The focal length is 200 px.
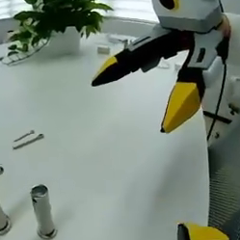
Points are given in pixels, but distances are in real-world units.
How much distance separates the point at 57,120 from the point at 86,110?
0.216ft

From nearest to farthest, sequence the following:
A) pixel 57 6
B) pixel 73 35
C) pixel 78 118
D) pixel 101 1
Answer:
pixel 78 118 → pixel 57 6 → pixel 73 35 → pixel 101 1

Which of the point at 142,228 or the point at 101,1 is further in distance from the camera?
the point at 101,1

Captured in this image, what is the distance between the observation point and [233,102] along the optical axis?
1559 mm

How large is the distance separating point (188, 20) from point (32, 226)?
0.887 ft

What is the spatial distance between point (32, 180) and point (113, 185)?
97 millimetres

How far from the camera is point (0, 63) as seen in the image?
2.236 ft

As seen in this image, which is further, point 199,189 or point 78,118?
point 78,118

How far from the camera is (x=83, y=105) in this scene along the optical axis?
1.350ft

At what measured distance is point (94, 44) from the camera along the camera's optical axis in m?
1.163

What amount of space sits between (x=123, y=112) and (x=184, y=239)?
0.327 m

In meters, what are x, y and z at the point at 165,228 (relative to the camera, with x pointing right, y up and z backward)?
(0.053, -0.110, -0.191)

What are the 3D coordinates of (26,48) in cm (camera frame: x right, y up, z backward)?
(-31.9, 26.4, -64.5)

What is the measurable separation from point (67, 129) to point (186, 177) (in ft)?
0.651

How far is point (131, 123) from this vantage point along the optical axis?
0.371 meters

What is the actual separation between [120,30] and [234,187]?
7.623 feet

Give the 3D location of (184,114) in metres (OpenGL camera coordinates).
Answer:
(0.056, 0.006, -0.170)

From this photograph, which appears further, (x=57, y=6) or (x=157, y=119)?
(x=57, y=6)

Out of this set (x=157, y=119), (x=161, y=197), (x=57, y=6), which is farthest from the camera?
(x=57, y=6)

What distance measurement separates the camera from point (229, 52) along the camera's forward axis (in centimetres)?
23.9

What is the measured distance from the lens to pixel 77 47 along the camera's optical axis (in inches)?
34.52

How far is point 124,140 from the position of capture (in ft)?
1.058

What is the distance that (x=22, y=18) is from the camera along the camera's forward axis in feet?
2.330
